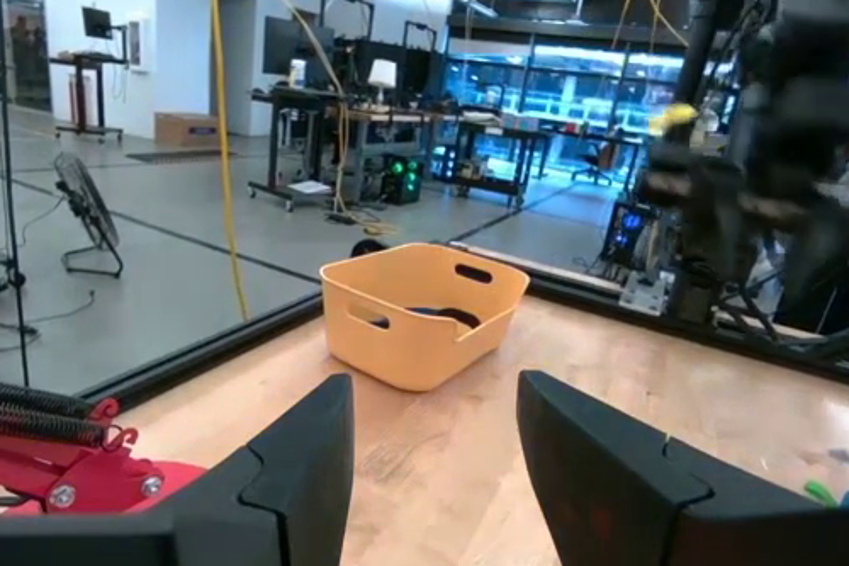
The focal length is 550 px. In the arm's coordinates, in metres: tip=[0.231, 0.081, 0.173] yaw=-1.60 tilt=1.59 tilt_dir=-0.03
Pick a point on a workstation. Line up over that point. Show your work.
Workstation: pixel (450, 403)
Where the gripper would land: below the image
Offset right in the image ≈ 0.071 m
Offset up in the image ≈ 0.305 m
Image right, in the arm's axes = (cos(yaw), sin(yaw)) = (cos(-1.60), sin(-1.60)) = (-0.029, -1.000)
Image up, in the arm's axes = (-sin(yaw), cos(yaw)) = (1.000, -0.029)
Move = offset right × image right + offset up × image up = 0.071 × (-0.029, -1.000) + 0.305 × (1.000, -0.029) = (0.303, -0.080) m
New position = tip + move = (0.231, 0.081) + (0.303, -0.080) = (0.534, 0.001) m
Distance to move = √(0.303² + (-0.080)²) = 0.313 m
Lined up to begin with (within 0.02 m)? 0.313 ≥ 0.02, so no
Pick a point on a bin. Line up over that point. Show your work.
Bin: pixel (408, 345)
Where the gripper would land: below the image
Offset right in the image ≈ 0.028 m
Offset up in the image ≈ 0.307 m
Image right, in the arm's axes = (cos(yaw), sin(yaw)) = (cos(-1.60), sin(-1.60)) = (-0.029, -1.000)
Image up, in the arm's axes = (-sin(yaw), cos(yaw)) = (1.000, -0.029)
Move = offset right × image right + offset up × image up = 0.028 × (-0.029, -1.000) + 0.307 × (1.000, -0.029) = (0.306, -0.037) m
New position = tip + move = (0.231, 0.081) + (0.306, -0.037) = (0.537, 0.044) m
Distance to move = √(0.306² + (-0.037)²) = 0.308 m
Lined up to begin with (within 0.02 m)? 0.308 ≥ 0.02, so no
